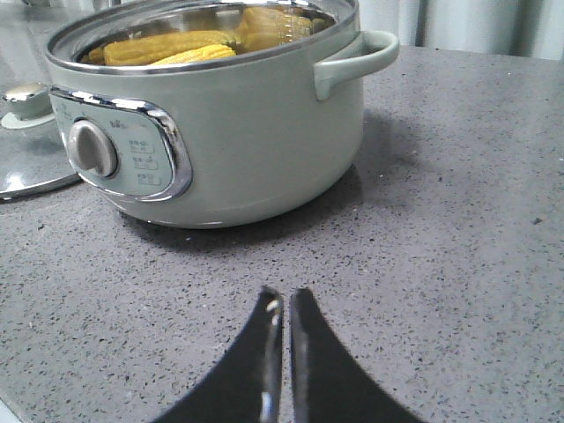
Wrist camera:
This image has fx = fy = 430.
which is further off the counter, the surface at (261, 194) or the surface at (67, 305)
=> the surface at (261, 194)
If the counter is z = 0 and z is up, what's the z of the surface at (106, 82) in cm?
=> about 12.5 cm
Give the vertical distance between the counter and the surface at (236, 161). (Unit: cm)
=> about 7.0 cm
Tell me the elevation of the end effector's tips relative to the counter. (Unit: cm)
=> about 11.6 cm
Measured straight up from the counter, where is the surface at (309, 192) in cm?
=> about 2.8 cm
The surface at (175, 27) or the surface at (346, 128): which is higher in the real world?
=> the surface at (175, 27)
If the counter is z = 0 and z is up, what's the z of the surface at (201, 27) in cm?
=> about 10.3 cm
